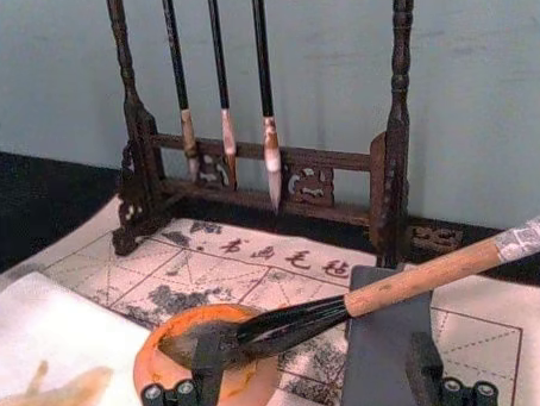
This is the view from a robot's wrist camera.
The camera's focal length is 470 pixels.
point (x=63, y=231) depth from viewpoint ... 53.0cm
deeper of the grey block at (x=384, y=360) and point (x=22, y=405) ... point (x=22, y=405)
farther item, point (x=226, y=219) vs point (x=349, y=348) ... point (x=226, y=219)
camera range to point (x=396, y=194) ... 34.2cm
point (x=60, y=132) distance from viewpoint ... 73.5cm
